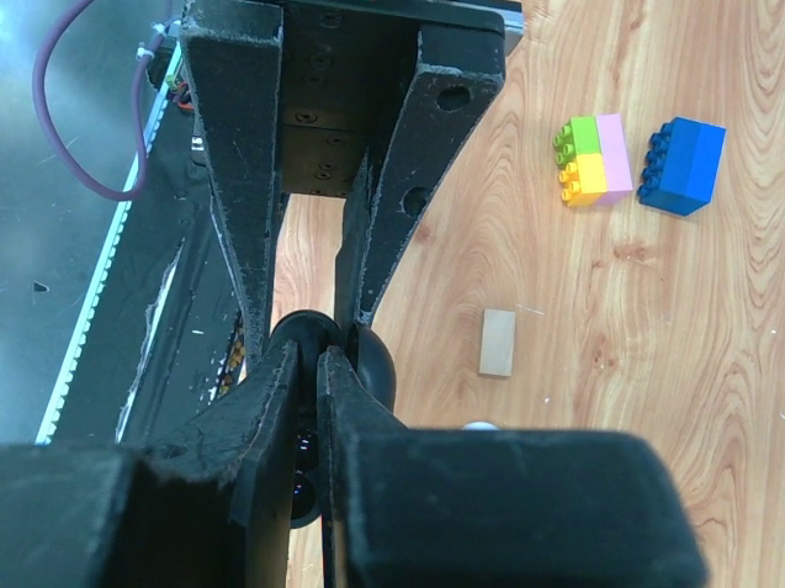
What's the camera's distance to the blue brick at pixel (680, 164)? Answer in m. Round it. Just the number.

0.40

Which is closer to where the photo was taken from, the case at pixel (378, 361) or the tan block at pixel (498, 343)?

case

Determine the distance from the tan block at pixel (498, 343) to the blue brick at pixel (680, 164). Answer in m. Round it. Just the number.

0.20

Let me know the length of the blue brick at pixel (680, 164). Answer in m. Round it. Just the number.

0.07

